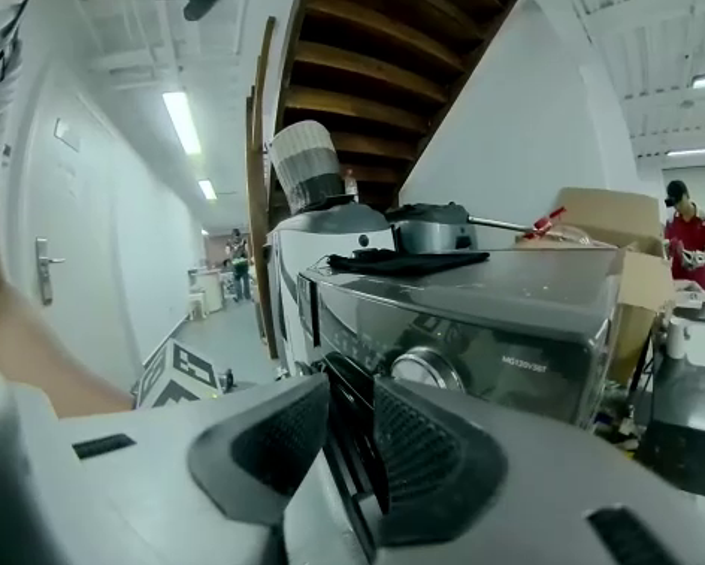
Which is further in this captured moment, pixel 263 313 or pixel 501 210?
pixel 263 313

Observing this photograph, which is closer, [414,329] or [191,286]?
[414,329]

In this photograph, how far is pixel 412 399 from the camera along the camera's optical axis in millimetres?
83

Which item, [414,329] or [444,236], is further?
[444,236]

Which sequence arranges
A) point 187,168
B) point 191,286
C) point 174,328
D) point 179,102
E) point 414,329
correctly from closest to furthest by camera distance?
point 414,329
point 179,102
point 174,328
point 187,168
point 191,286

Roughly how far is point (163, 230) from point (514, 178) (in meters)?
3.91

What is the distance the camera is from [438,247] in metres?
1.27

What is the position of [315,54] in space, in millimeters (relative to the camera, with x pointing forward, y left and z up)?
(868, 201, 1225)

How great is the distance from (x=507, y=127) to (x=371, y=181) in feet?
3.86

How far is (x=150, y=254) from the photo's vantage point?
6.765ft

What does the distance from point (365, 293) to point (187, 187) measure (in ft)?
14.53

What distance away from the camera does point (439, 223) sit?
4.093 feet

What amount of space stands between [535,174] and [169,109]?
9.369 feet

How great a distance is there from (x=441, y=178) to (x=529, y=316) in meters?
1.90

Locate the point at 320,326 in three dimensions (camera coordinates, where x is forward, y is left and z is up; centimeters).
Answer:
(39.4, 5.6, -7.8)

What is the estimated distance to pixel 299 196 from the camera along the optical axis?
3.560ft

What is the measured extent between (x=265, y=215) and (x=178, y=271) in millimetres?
2393

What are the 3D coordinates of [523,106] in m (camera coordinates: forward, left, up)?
(0.989, -1.109, 1.104)

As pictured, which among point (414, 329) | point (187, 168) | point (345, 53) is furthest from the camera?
point (187, 168)

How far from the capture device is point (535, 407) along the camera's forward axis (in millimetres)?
97

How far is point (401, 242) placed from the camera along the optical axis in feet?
4.75

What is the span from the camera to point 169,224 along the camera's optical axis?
2746 mm

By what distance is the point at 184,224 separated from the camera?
3.41 metres
